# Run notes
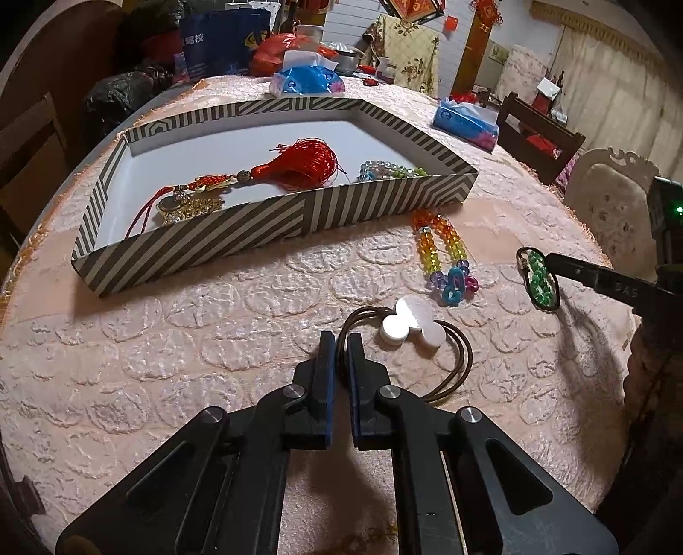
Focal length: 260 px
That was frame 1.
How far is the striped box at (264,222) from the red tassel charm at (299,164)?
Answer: I get 0.080 m.
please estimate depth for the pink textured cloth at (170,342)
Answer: 0.112 m.
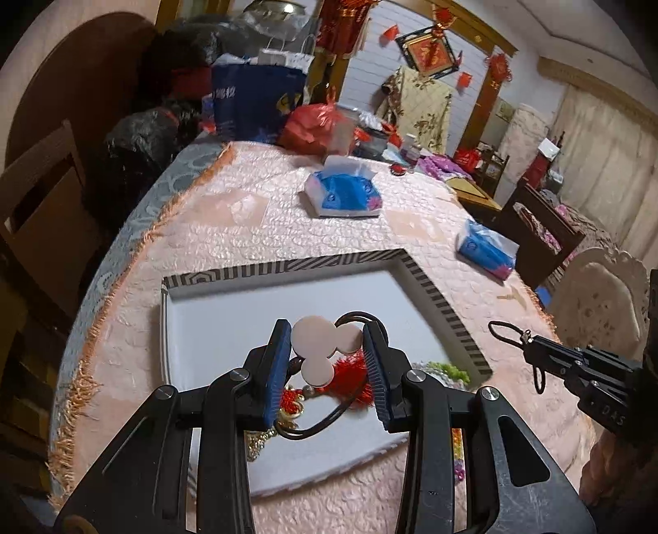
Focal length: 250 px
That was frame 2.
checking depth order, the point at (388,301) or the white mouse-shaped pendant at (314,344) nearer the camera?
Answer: The closer one is the white mouse-shaped pendant at (314,344).
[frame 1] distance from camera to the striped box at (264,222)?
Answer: That's 0.145 m.
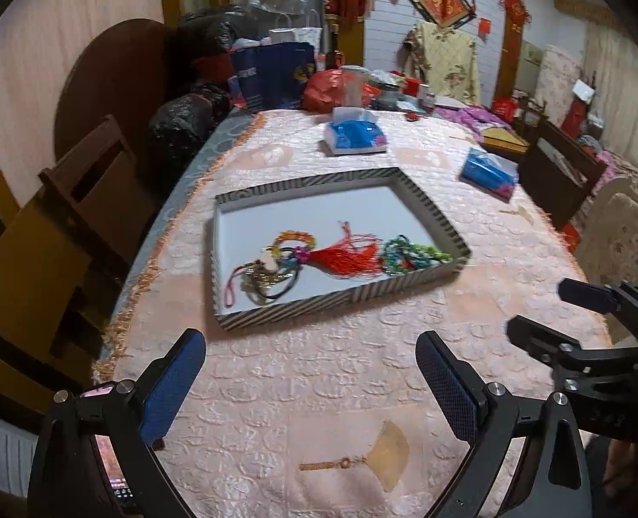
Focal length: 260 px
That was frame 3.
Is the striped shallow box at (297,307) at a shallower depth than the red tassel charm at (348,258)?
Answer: Yes
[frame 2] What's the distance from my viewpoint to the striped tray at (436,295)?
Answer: Approximately 0.320 m.
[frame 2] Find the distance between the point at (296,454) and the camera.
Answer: I'd estimate 0.178 m.
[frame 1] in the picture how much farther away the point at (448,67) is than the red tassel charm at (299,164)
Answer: About 2.019 m further away.
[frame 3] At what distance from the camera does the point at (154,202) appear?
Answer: The depth is 0.825 m.
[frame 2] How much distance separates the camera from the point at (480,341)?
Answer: Depth: 0.319 m.
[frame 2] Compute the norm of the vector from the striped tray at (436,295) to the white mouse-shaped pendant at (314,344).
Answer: Straight line: 0.256 m.
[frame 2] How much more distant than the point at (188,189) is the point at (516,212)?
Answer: Estimated 0.414 m.
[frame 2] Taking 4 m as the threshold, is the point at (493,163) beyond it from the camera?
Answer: No
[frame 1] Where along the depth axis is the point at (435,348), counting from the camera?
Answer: Depth: 0.135 m.
